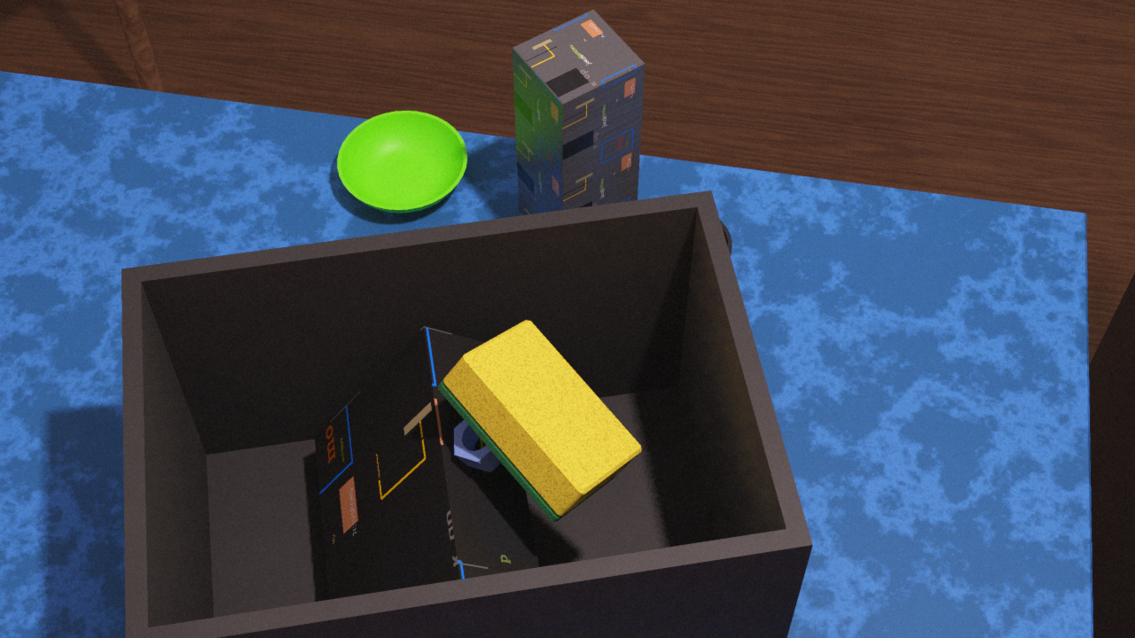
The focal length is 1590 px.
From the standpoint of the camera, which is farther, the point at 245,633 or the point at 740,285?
the point at 740,285

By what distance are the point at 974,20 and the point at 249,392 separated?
157.7 cm

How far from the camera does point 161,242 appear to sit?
128.8cm

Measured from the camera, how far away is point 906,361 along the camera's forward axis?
48.07 inches

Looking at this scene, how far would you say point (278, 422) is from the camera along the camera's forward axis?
3.779 ft

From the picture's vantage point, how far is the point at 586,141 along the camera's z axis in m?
1.157

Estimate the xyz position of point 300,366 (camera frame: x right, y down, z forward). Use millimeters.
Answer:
(-185, 33, 1099)

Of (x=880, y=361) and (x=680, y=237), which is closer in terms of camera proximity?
(x=680, y=237)

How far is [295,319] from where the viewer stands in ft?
3.455

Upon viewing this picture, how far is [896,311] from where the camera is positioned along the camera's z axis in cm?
124.8

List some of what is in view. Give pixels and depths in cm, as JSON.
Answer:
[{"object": "bowl", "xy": [402, 161], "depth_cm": 133.1}, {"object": "sponge", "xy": [539, 418], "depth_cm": 95.2}]

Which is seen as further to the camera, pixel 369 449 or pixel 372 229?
pixel 372 229

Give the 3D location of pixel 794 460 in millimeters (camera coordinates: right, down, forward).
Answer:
(167, 104, 1172)

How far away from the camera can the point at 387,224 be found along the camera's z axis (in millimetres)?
1298

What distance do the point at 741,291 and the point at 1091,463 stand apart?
403mm

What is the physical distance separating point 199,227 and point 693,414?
1.450 feet

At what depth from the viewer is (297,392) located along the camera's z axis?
1.125 meters

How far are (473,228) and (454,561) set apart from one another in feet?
0.702
